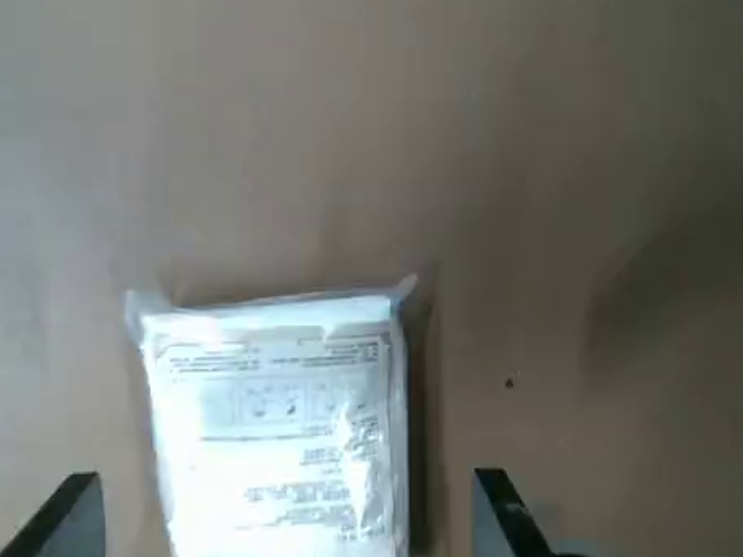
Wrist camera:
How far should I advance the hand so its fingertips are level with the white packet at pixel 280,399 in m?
Ignoring sideways offset, the white packet at pixel 280,399 is ahead of the fingertips along the tool axis by 0.023 m.
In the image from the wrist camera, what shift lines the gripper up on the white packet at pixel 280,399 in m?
To line the gripper up with the white packet at pixel 280,399, it should move 0.005 m left and 0.012 m up.
